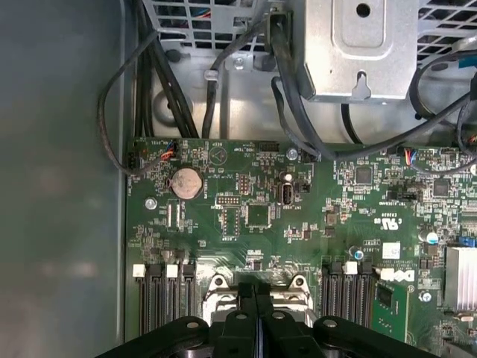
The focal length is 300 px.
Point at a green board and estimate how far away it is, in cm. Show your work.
Location: (267, 216)
Edges: (127, 237), (444, 252)
Size in pixels = √((444 - 127)² + (252 - 237)²) = 317 px
Real size ≈ 22.5 cm
Depth = focal length · real size / size in pixels = 300 · 22.5 / 317 = 21.3 cm
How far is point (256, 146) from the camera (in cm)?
20.2
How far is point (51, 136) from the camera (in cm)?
11.3
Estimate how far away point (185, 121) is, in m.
0.208
